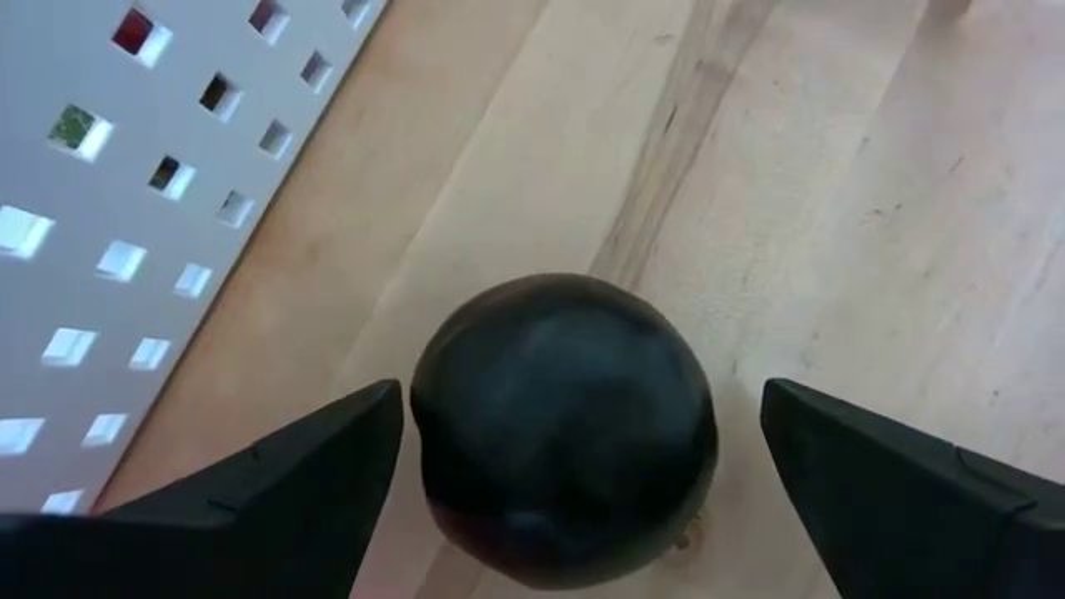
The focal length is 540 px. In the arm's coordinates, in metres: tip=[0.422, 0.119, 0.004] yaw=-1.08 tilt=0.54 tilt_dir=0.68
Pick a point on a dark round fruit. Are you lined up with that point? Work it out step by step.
Dark round fruit: pixel (564, 431)
Going straight down, the gripper lands at: (586, 398)
Error right in the picture ≈ -0.003 m
Error up in the picture ≈ -0.005 m
Picture right, in the arm's axes = (cos(yaw), sin(yaw)) = (cos(-1.08), sin(-1.08)) = (0.471, -0.882)
Picture up, in the arm's axes = (-sin(yaw), cos(yaw)) = (0.882, 0.471)
Move = error right × picture right + error up × picture up = -0.003 × (0.471, -0.882) + (-0.005) × (0.882, 0.471) = (-0.006, 0.000) m
Goal = tip + move = (0.422, 0.119) + (-0.006, 0.000) = (0.416, 0.119) m
Distance to move = √((-0.006)² + 0.000²) = 0.006 m
Lined up (within 0.02 m)? 0.006 < 0.02, so yes
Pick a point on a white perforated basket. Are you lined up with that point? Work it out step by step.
White perforated basket: pixel (152, 185)
Going straight down, the gripper lands at: (586, 398)
Error right in the picture ≈ -0.087 m
Error up in the picture ≈ 0.043 m
Picture right, in the arm's axes = (cos(yaw), sin(yaw)) = (cos(-1.08), sin(-1.08)) = (0.471, -0.882)
Picture up, in the arm's axes = (-sin(yaw), cos(yaw)) = (0.882, 0.471)
Move = error right × picture right + error up × picture up = -0.087 × (0.471, -0.882) + 0.043 × (0.882, 0.471) = (-0.003, 0.097) m
Goal = tip + move = (0.422, 0.119) + (-0.003, 0.097) = (0.419, 0.216) m
Distance to move = √((-0.003)² + 0.097²) = 0.097 m
Lined up (within 0.02 m)? 0.097 ≥ 0.02, so no
